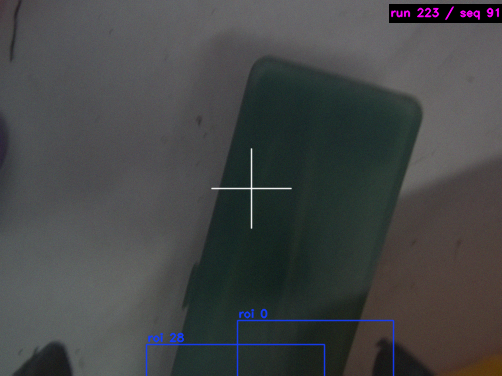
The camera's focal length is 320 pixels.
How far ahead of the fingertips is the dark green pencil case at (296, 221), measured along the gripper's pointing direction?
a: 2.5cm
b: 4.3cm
b
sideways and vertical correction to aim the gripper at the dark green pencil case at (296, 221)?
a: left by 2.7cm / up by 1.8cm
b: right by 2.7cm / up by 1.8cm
b
